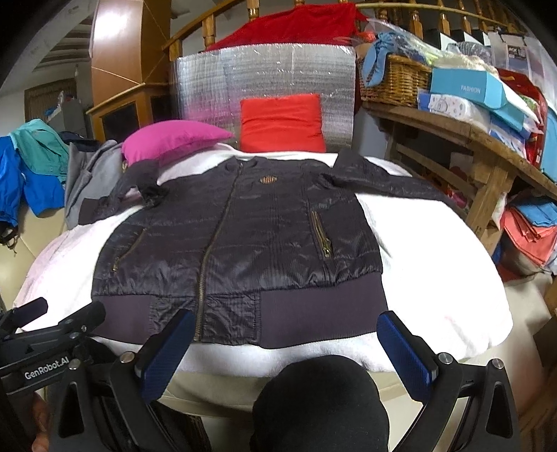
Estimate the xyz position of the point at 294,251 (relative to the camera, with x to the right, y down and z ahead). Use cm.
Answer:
(2.2, 3.5, 29.6)

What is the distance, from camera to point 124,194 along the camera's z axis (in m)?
0.468

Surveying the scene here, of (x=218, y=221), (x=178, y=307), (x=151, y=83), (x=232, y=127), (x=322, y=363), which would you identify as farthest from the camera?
(x=232, y=127)

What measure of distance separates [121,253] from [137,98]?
3.032 ft

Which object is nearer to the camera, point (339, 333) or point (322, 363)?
point (322, 363)

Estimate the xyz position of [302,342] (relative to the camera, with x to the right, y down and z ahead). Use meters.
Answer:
(0.026, 0.125, 0.210)

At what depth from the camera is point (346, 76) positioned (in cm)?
89.3

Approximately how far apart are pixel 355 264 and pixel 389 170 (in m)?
0.561

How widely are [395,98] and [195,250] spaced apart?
0.847 m

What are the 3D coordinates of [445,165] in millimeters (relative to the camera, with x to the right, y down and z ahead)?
(763, -305, 764)

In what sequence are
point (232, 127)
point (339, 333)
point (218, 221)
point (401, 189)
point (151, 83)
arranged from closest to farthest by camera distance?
point (339, 333) → point (218, 221) → point (401, 189) → point (151, 83) → point (232, 127)

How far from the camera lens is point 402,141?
1.052 m

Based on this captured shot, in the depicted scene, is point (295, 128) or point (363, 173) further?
point (295, 128)

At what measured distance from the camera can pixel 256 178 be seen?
1.894 feet

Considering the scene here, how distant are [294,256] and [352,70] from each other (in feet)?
3.563

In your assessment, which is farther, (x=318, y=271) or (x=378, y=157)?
(x=378, y=157)

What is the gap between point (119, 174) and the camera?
0.654 m

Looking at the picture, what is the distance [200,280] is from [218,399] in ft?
0.560

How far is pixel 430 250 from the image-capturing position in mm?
333

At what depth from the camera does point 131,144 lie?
630 millimetres

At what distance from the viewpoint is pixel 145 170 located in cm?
51.4

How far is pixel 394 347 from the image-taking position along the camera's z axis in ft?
0.252

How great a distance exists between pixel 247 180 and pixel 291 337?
439mm
